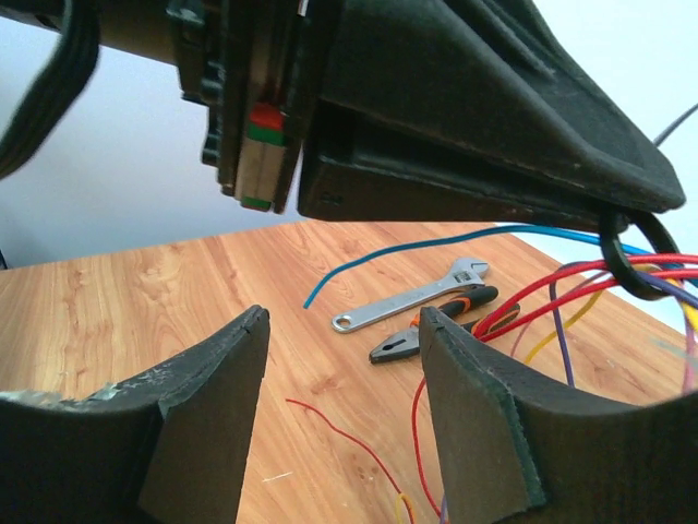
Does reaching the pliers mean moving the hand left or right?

right

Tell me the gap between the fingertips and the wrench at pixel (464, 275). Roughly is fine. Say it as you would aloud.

forty-three centimetres

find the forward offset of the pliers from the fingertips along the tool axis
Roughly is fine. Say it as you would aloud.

thirteen centimetres

